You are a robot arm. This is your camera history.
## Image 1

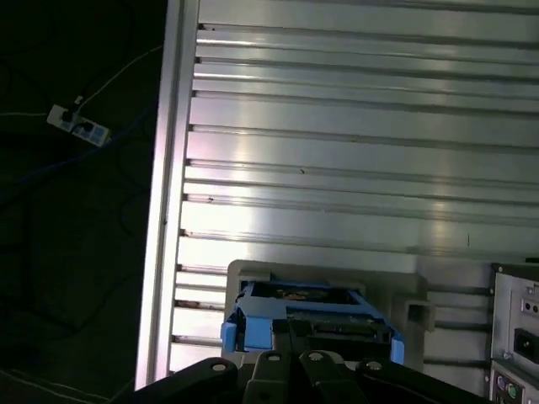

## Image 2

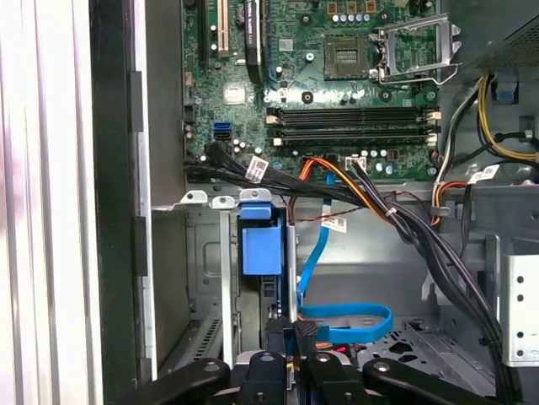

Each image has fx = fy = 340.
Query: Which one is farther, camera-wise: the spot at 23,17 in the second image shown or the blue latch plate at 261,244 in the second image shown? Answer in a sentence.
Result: Comparing the blue latch plate at 261,244 in the second image shown and the spot at 23,17 in the second image shown, the more distant object is the spot at 23,17 in the second image shown.
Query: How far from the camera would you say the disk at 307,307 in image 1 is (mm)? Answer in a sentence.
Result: The picture puts the disk at 307,307 in image 1 at a depth of 249 mm.
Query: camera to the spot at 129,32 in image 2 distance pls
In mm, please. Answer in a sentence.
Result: The camera is separated from the spot at 129,32 in image 2 by 173 mm.
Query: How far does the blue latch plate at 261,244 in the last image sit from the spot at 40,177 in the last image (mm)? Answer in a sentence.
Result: Measured in 3D, the distance from the spot at 40,177 in the last image to the blue latch plate at 261,244 in the last image is 295 mm.
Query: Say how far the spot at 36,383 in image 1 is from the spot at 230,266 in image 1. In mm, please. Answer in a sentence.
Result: From the spot at 36,383 in image 1 to the spot at 230,266 in image 1 it is 1298 mm.
